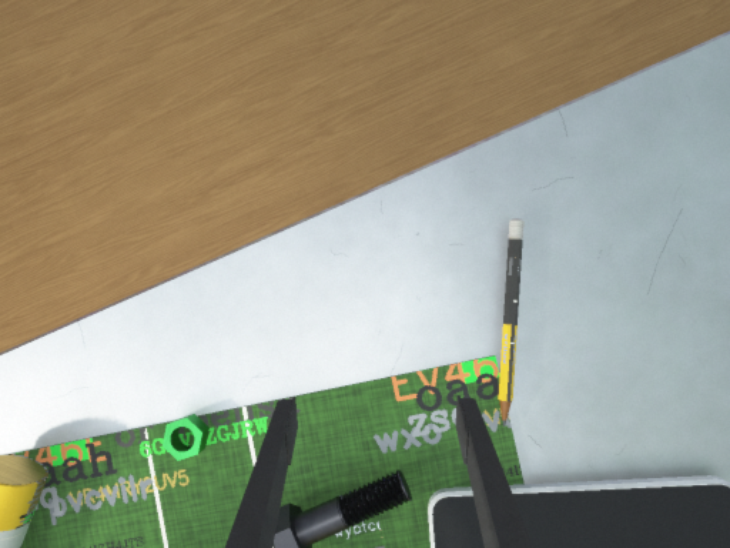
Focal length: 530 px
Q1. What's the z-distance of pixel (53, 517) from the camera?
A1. 28.2 centimetres

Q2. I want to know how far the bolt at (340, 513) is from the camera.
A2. 25.2 centimetres

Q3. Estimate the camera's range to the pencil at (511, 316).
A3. 26.2 centimetres

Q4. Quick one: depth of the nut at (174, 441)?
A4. 27.3 centimetres

